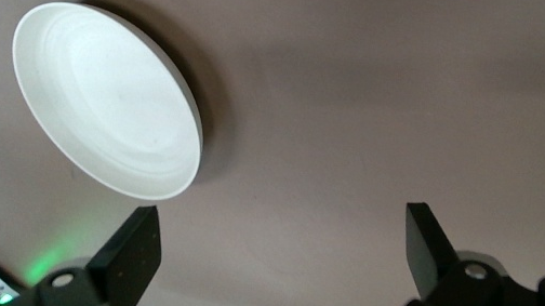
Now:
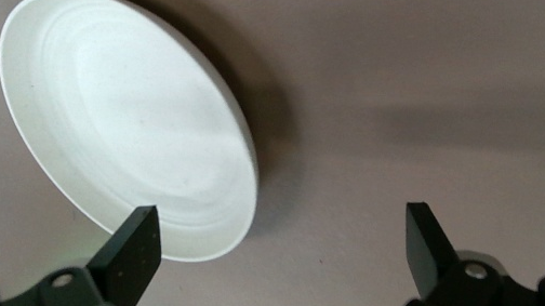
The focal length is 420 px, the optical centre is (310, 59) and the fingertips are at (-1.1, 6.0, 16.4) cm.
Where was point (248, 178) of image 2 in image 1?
[196, 137]
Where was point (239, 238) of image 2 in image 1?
[191, 179]
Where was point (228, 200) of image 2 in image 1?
[184, 153]
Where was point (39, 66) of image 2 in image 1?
[43, 57]
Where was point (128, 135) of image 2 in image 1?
[111, 108]
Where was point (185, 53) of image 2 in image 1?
[146, 47]
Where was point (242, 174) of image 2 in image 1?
[192, 134]
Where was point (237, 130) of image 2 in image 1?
[187, 102]
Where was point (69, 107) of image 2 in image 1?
[66, 87]
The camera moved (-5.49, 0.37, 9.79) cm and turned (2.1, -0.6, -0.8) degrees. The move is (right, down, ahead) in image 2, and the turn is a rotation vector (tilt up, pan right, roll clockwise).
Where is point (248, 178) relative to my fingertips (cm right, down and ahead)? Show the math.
In image 1: (196, 137)
Lens distortion: small
Without the rotation = (196, 137) rotated by (-2.1, 0.6, 0.8) degrees = (199, 151)
Parallax in x = 199 − 248 = -49 px
Pixels from centre = 199 − 310 = -111 px
Depth = (focal length × move right − pixels from centre × move ahead) / parallax = (420 × (-5.49) − (-111) × 9.79) / (-49) = (-2305.8 − (-1086.69)) / (-49) = -1219.11 / (-49) = 24.9 cm
Right of the camera = (x − centre x) × depth / focal length = (248 − 310) × 24.9 / 420 = -3.7 cm
Down from the camera = (y − centre y) × depth / focal length = (178 − 59) × 24.9 / 420 = 7.1 cm
From the fingertips = (right, down, depth) − fingertips = (-3.7, 7.1, 24.9) − (-1.1, 6.0, 16.4) = (-2.6, 1.1, 8.5) cm
Would closing now pinch that exact spot? no
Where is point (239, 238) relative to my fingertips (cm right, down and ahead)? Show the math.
In image 1: (191, 179)
Lens distortion: small
Without the rotation = (191, 179) rotated by (-2.1, 0.6, 0.8) degrees = (193, 194)
Parallax in x = 193 − 239 = -46 px
Pixels from centre = 193 − 310 = -117 px
Depth = (focal length × move right − pixels from centre × move ahead) / parallax = (420 × (-5.49) − (-117) × 9.79) / (-46) = (-2305.8 − (-1145.43)) / (-46) = -1160.37 / (-46) = 25.2 cm
Right of the camera = (x − centre x) × depth / focal length = (239 − 310) × 25.2 / 420 = -4.3 cm
Down from the camera = (y − centre y) × depth / focal length = (238 − 59) × 25.2 / 420 = 10.7 cm
From the fingertips = (right, down, depth) − fingertips = (-4.3, 10.7, 25.2) − (-1.1, 6.0, 16.4) = (-3.2, 4.7, 8.8) cm
Would closing now pinch that exact spot? no
